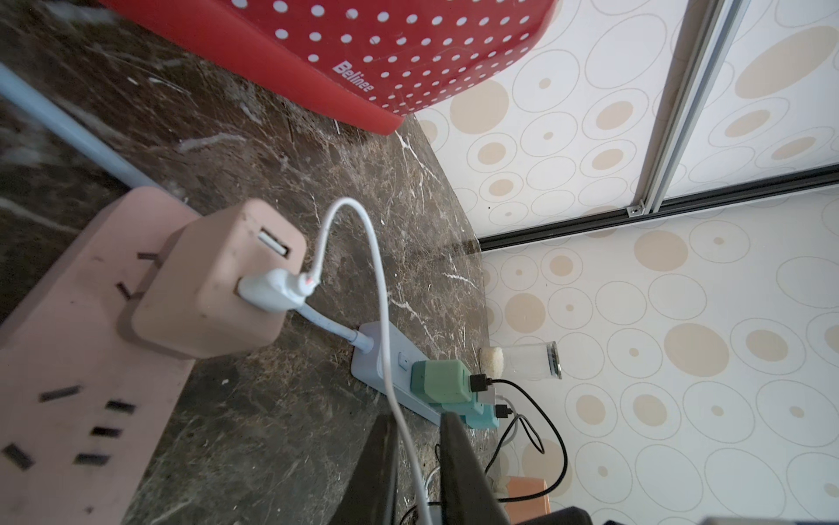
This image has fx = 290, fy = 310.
Relative to the gripper, how far over to the left or right is the pink power strip @ x=88, y=390?
=> 9.4 centimetres left
How far is the pink power strip @ x=88, y=390 from where the picture was taken?
=> 8.4 centimetres
